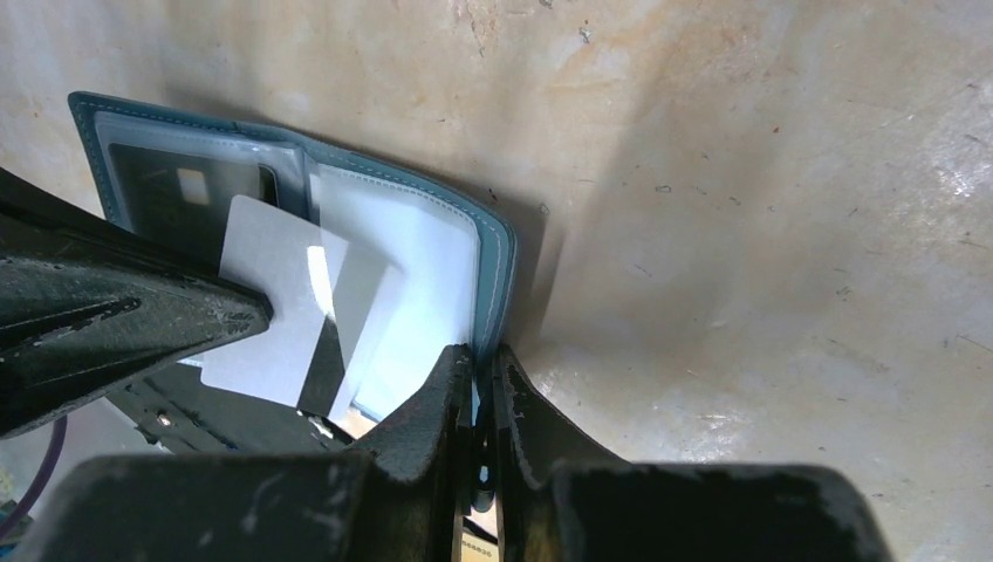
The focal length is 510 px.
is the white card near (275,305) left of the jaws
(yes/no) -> yes
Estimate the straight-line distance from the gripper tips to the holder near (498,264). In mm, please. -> Estimated at 33 millimetres.
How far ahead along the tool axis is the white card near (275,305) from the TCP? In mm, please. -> 23 millimetres forward.
